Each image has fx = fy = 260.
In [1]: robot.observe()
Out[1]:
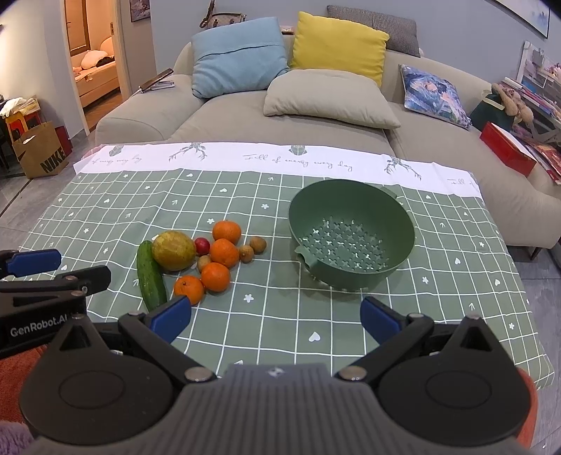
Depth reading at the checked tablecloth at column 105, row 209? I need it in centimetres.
49.6 cm
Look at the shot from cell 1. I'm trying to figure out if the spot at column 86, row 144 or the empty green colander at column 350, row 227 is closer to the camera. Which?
the empty green colander at column 350, row 227
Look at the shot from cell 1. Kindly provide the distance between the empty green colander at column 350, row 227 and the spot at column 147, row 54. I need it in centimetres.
283.5 cm
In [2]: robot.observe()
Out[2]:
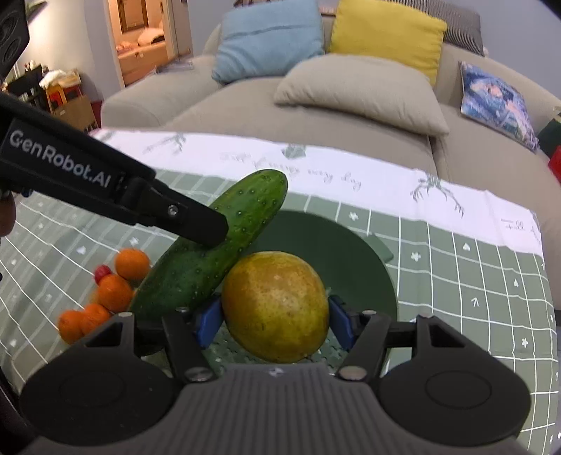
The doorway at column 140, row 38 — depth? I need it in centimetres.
318.6 cm
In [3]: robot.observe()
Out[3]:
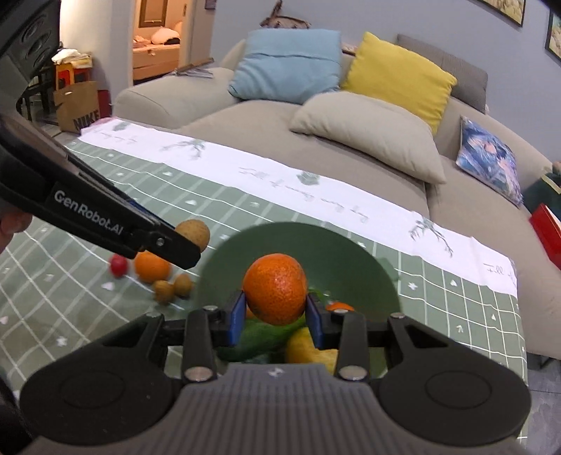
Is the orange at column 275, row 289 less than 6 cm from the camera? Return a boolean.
false
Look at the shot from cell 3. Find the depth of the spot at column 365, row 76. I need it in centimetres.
86.8 cm
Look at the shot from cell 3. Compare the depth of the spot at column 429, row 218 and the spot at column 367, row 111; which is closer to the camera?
the spot at column 429, row 218
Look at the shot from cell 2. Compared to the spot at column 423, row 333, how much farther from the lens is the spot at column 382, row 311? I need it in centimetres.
12.3 cm
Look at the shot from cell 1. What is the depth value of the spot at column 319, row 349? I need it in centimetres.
31.6 cm
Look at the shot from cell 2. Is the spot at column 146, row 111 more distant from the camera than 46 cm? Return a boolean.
true
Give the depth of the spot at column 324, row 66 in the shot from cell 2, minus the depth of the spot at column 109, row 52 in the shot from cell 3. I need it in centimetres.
-78.1 cm
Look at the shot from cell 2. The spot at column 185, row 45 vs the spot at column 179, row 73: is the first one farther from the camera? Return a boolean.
true
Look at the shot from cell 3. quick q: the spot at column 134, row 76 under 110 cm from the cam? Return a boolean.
false
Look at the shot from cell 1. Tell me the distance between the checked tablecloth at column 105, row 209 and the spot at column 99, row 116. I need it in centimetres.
263.0 cm
